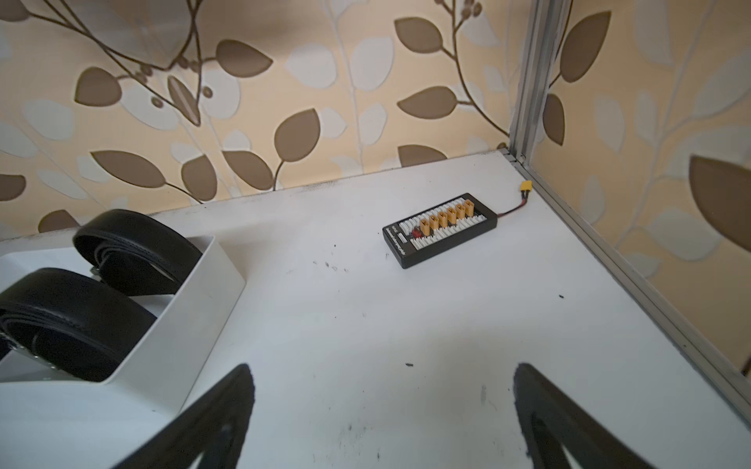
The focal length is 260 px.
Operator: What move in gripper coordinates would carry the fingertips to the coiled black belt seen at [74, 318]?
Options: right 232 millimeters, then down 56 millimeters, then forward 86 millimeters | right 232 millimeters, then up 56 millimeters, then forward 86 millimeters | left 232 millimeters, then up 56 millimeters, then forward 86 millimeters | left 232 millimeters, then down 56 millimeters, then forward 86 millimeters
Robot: left 232 millimeters, then down 56 millimeters, then forward 86 millimeters
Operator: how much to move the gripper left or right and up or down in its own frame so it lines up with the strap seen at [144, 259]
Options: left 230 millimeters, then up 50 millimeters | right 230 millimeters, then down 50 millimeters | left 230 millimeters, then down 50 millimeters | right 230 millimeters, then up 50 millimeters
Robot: left 230 millimeters, then down 50 millimeters
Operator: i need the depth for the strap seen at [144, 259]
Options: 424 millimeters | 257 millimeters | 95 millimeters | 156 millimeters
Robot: 257 millimeters
